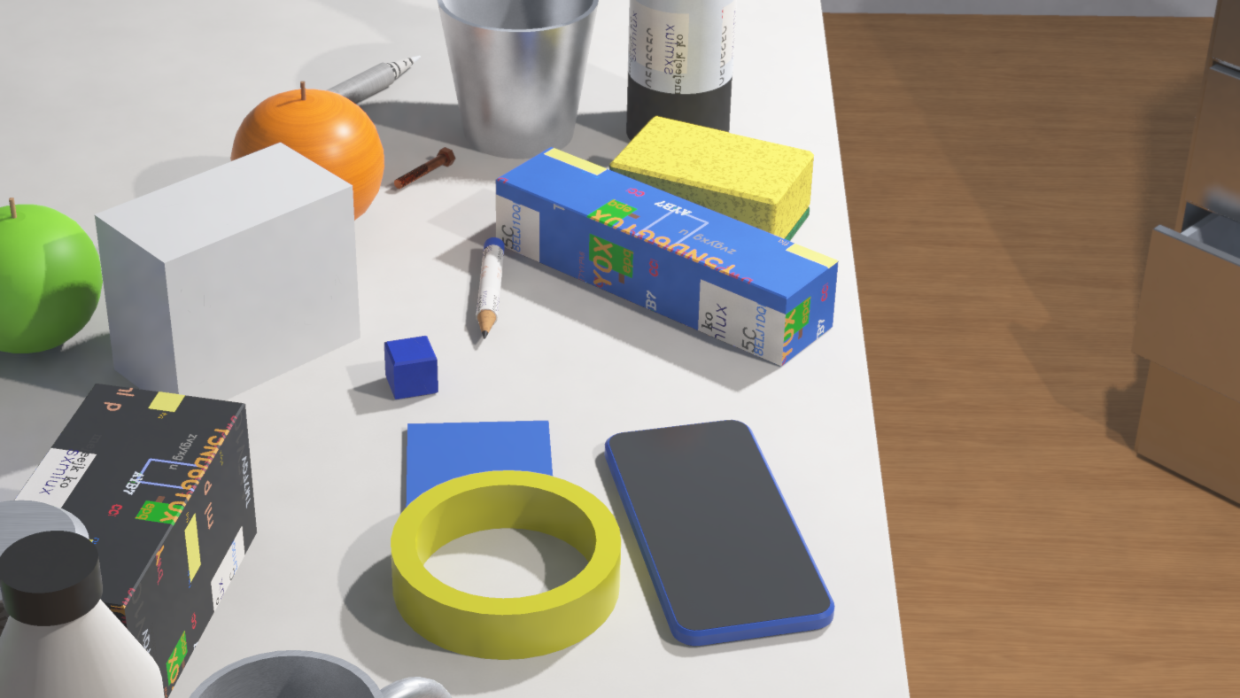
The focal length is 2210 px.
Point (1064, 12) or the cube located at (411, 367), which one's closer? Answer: cube located at (411, 367)
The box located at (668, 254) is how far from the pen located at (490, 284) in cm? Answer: 9.4
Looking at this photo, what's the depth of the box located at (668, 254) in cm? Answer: 109.8
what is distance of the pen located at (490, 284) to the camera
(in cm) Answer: 112.1
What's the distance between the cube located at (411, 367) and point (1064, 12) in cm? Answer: 238.2
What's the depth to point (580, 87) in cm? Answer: 125.1
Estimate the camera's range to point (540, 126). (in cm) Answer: 124.1
